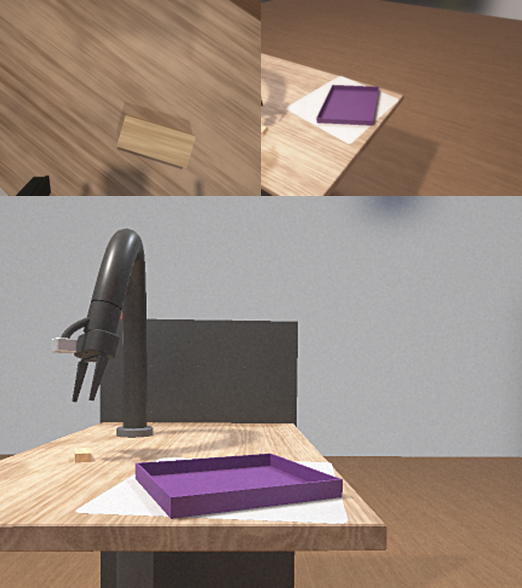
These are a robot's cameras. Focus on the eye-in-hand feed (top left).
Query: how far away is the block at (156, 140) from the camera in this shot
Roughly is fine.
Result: 7 inches
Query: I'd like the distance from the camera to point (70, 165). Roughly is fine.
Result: 8 inches
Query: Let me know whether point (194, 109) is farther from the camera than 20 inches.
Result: No
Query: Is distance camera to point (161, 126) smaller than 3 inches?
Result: No
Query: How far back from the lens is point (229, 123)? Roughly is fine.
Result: 7 inches
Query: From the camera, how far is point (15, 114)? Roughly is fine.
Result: 8 inches
